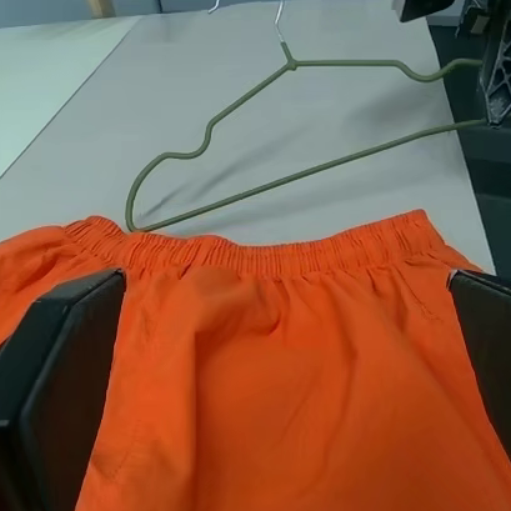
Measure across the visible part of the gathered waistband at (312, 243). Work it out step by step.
Actual size ≈ 21.1 cm
Edge pixels: (85, 248), (443, 241)
Size in the image = √((443 - 85)² + (248 - 241)²) = 358 px
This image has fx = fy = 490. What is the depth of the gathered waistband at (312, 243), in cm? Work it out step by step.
Depth = focal length · actual size / size in the image = 490 · 21.1 / 358 = 28.9 cm
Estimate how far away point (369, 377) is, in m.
0.212
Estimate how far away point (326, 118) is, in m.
0.406
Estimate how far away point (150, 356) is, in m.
0.229
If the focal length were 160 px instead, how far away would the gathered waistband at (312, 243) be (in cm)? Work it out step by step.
Depth = focal length · actual size / size in the image = 160 · 21.1 / 358 = 9.4 cm
